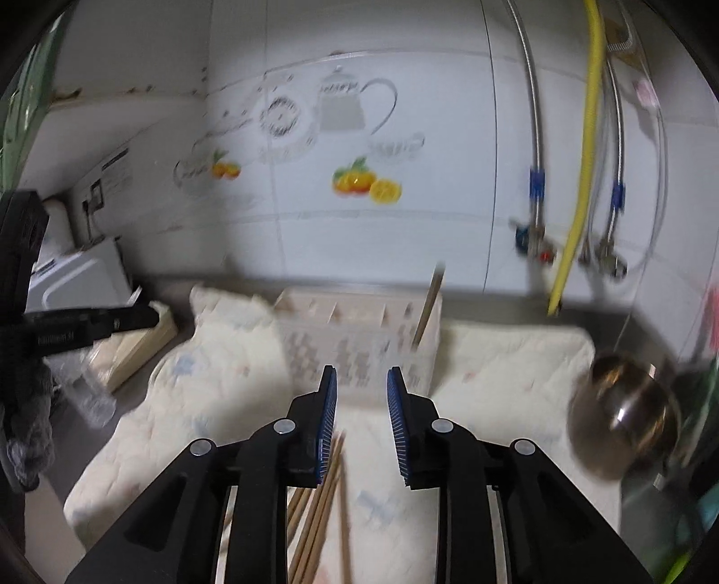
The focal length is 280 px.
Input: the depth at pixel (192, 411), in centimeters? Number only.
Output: 34.3
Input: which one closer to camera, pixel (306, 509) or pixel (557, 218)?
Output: pixel (306, 509)
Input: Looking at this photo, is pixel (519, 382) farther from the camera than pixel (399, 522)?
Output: yes
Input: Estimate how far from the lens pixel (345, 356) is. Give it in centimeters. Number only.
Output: 31.3
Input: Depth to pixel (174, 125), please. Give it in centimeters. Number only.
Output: 35.8
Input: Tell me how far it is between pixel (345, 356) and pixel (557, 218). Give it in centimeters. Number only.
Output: 35.7
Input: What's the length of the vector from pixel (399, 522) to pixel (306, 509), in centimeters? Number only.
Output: 9.9
